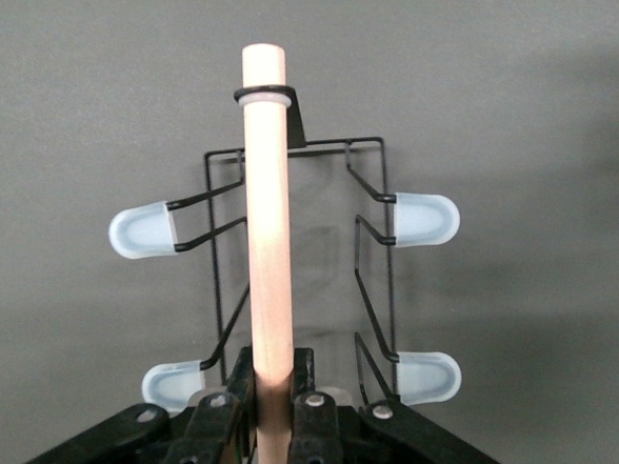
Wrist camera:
Distance of pixel (281, 7) from the lens (mm)? A rough figure will do. Just the number.
309

Which sits further from the lens, pixel (448, 386) or pixel (23, 181)?
pixel (23, 181)

Not the pixel distance, the real one: how far is pixel (618, 19) from pixel (464, 185) (mm)? A rough figure will do. Just the number.
167

At what distance from the camera does pixel (464, 185) appear (mm)? A rough figure will do. Just the number.
327

Is the separation between pixel (618, 19) and the camera under 100 mm? Answer yes or no.
No.

Distance of pixel (441, 71) relative to pixel (23, 181) (mm)? A rough figure will do. Just the number.
342

What's the depth to pixel (441, 71) (mm)? A rough figure will do. Just the number.
316

Tell me the distance from the camera to pixel (46, 224). [mm] A rough figure will do. Just the number.
326

